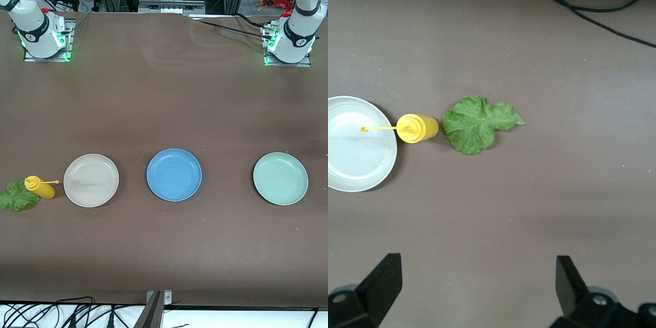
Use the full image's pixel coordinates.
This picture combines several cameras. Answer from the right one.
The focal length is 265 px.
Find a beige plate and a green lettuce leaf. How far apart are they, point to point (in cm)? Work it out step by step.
Beige plate: at (348, 143), depth ≈ 56.0 cm
Green lettuce leaf: at (478, 124), depth ≈ 55.6 cm
Offset across the image ≈ 28.2 cm
Depth offset = 56.0 - 55.6 = 0.4 cm
Distance = √(offset across the image² + depth offset²) = √(28.2² + 0.4²) = 28.2 cm
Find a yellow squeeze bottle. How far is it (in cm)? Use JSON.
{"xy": [419, 128], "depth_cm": 42.1}
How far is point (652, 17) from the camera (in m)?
0.553
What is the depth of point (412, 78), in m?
0.552
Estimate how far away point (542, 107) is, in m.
0.572
